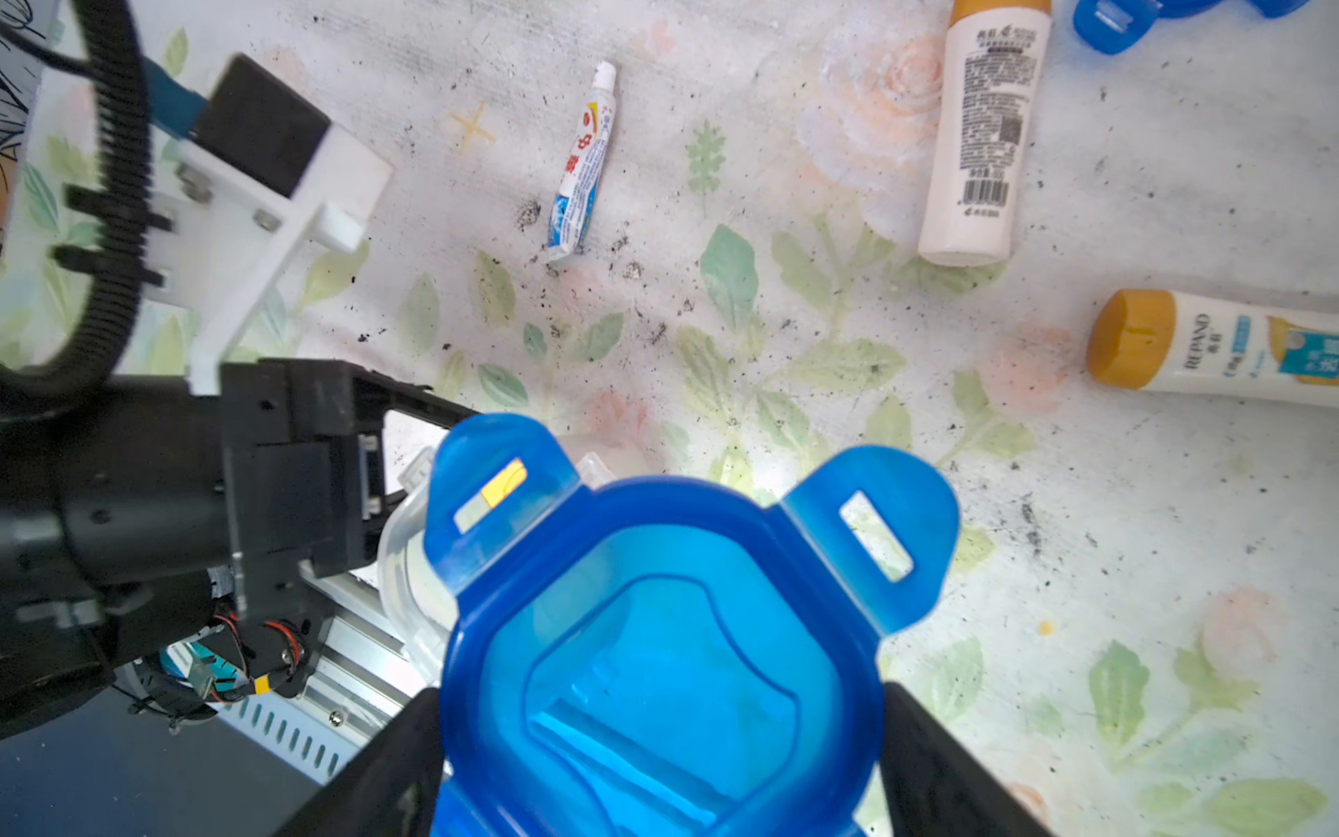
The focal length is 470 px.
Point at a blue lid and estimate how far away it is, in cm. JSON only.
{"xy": [662, 692], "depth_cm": 9.0}
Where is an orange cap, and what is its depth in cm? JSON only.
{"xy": [1137, 321], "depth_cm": 21.7}
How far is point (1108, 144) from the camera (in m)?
0.23
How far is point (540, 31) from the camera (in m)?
0.26
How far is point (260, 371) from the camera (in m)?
0.14
